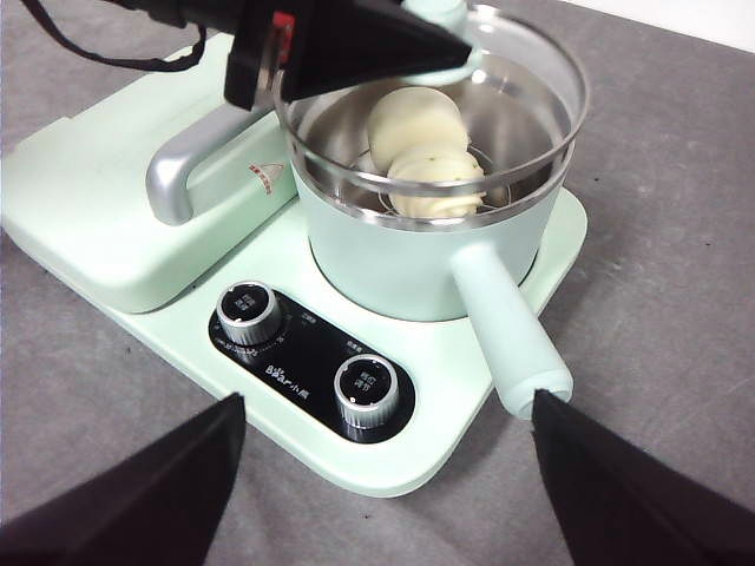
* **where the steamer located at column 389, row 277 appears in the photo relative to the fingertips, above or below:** above
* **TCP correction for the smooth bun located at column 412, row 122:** 0.015 meters to the right; 0.046 meters up
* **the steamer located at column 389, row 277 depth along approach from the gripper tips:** 0.162 meters
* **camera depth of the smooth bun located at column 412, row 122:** 0.317 meters
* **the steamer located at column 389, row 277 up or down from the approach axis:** down
